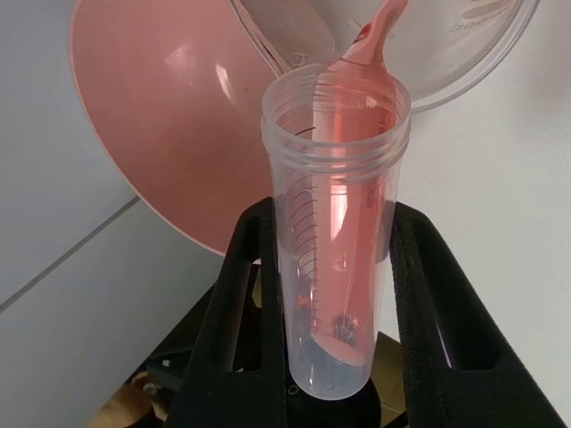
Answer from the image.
<question>the depth at the red tube at pixel [333, 230]? Round it.</question>
<answer>0.11 m.</answer>
<question>Tell me whether the spot at [109, 1] is closer to the camera than the spot at [503, 229]. (Y/N)</question>
<answer>Y.</answer>
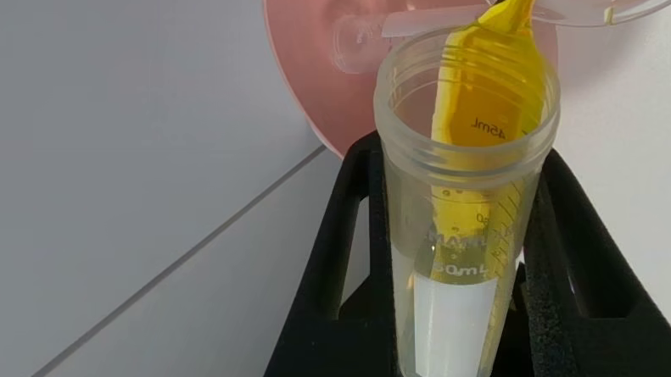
<question>the depth at the spot at [299, 191]? Round it.</question>
<answer>0.50 m.</answer>
<question>Tell me whether the yellow tube at pixel [464, 207] is closer to the camera than the spot at [274, 7]. (Y/N)</question>
<answer>Y.</answer>
